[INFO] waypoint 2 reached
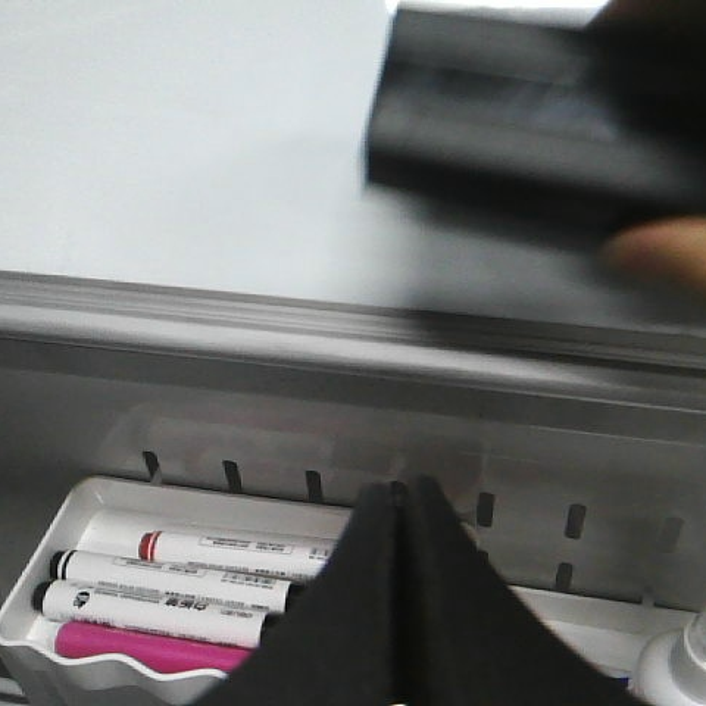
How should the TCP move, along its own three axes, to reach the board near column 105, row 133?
left by 10 centimeters, up by 5 centimeters, forward by 16 centimeters
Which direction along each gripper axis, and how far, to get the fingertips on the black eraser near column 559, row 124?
right by 3 centimeters, up by 6 centimeters, forward by 6 centimeters
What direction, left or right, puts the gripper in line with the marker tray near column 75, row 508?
left
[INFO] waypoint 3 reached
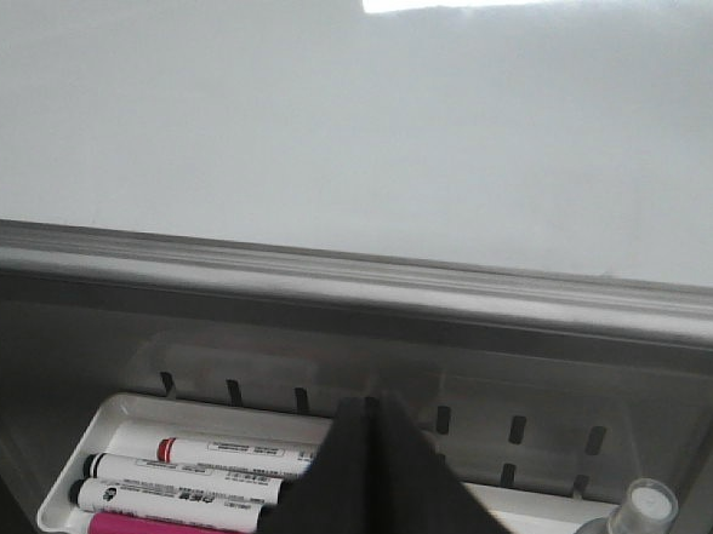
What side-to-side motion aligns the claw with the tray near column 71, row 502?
left by 16 centimeters
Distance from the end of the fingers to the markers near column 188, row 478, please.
approx. 24 centimeters
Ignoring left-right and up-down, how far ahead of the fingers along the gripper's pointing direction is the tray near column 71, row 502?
approx. 16 centimeters
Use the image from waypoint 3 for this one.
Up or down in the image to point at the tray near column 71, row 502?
down
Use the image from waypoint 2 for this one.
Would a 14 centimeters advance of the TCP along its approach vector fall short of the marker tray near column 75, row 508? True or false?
true
